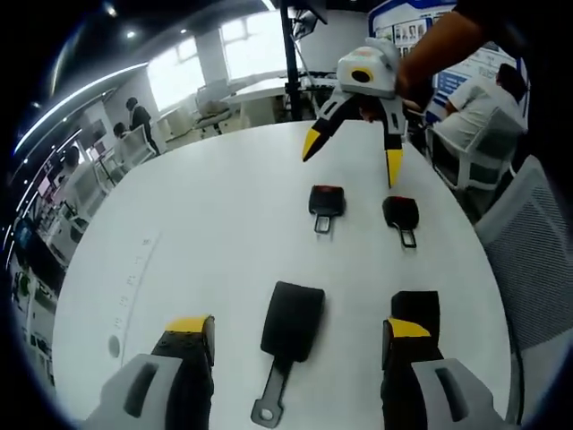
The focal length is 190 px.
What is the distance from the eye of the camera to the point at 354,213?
267 millimetres

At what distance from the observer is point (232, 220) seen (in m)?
0.288

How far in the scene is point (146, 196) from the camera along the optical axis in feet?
1.318

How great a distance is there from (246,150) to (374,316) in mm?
461

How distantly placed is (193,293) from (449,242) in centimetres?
36.8

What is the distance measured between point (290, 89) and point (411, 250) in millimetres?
865

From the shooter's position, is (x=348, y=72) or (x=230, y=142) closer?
(x=348, y=72)

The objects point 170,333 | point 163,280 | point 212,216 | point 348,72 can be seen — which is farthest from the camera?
point 212,216

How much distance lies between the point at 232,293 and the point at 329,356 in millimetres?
131

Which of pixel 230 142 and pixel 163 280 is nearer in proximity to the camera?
pixel 163 280

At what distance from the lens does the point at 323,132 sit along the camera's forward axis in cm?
23.5

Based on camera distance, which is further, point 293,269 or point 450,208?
point 450,208

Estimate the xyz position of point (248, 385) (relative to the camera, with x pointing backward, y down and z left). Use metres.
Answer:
(-0.139, 0.157, 0.047)

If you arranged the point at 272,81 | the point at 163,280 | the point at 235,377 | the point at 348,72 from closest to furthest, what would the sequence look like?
the point at 235,377
the point at 348,72
the point at 163,280
the point at 272,81

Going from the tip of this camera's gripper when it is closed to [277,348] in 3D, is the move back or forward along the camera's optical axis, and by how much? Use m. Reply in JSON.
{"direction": "forward", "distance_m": 0.030}

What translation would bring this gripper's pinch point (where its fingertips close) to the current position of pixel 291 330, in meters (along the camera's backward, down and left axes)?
(-0.036, 0.030, 0.006)

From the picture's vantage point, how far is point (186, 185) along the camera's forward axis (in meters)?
0.387

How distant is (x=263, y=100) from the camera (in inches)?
64.06

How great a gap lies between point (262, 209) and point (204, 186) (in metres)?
0.171

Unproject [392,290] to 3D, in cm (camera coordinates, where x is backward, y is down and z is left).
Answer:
(-18.7, 6.9, -11.1)

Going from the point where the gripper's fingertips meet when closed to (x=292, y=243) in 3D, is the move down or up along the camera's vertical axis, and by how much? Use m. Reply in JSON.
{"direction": "up", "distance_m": 0.041}

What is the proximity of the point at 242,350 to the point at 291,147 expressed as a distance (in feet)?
1.379

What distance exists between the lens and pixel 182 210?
0.326 meters

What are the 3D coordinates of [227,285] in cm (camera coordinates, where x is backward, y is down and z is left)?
(-21.7, 6.8, 8.3)

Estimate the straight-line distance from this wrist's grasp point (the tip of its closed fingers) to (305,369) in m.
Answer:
0.084

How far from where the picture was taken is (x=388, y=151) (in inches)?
8.16

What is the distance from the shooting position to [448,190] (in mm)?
280
